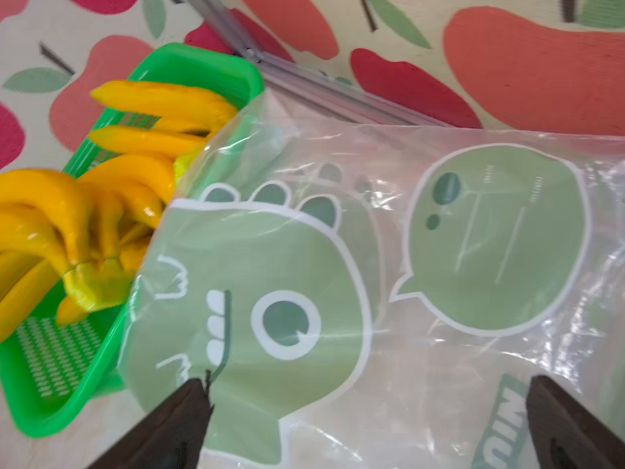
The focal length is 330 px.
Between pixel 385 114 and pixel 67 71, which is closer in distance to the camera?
pixel 385 114

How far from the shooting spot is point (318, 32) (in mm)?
375

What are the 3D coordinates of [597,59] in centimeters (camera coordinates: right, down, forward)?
(18.4, -10.6, 18.4)

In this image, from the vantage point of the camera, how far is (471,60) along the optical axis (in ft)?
0.818

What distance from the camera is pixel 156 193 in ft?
1.277

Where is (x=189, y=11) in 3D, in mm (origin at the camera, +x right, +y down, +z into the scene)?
(-195, -340, 556)

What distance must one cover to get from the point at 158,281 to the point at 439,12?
0.262 metres

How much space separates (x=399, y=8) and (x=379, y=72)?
0.109 metres

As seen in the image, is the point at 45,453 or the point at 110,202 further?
the point at 45,453

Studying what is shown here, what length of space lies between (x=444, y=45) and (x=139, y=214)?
340 millimetres

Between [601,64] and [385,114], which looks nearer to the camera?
[601,64]

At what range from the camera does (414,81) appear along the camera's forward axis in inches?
12.99

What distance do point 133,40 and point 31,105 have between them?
6.22 inches

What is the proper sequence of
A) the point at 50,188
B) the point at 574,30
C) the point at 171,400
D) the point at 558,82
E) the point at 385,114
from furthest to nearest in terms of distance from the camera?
the point at 385,114 > the point at 50,188 > the point at 558,82 > the point at 574,30 > the point at 171,400

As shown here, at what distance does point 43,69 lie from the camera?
0.497 meters

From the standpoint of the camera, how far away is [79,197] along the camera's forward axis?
34.5 centimetres

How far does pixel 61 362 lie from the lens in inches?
16.61

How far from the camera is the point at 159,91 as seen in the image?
1.306 ft

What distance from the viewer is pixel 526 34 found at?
20.0cm

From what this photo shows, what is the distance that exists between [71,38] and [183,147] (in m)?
0.260

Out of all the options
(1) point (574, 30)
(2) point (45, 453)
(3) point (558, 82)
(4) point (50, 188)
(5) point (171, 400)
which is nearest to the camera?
(5) point (171, 400)

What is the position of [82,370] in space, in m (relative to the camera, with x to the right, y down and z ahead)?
(-0.246, 0.136, 0.421)

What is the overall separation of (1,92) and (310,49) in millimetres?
401
